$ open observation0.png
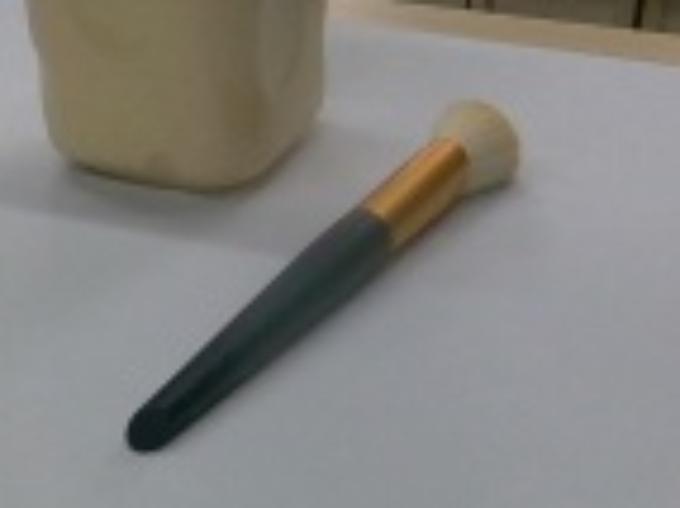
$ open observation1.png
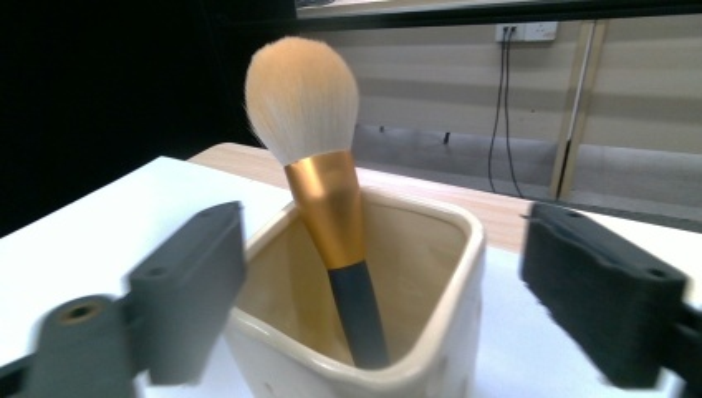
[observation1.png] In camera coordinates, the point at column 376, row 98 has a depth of 61 inches.
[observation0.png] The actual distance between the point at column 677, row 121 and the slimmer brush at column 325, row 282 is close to 7 inches.
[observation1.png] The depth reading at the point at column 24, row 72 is 38 inches.
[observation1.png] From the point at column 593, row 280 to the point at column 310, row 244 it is 5 inches.
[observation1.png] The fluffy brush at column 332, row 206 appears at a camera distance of 6 inches.
